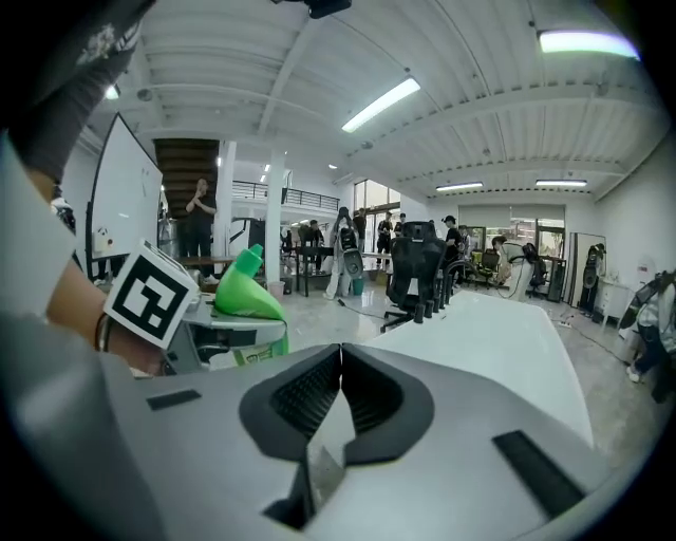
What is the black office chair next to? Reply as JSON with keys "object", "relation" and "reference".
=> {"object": "black office chair", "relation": "next to", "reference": "white table"}
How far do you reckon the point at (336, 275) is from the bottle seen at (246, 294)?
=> About 8.3 ft, straight-line.
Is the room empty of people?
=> No, several people are standing around the room.
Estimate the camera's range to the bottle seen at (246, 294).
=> 0.6 ft or so.
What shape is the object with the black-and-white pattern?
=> A cube
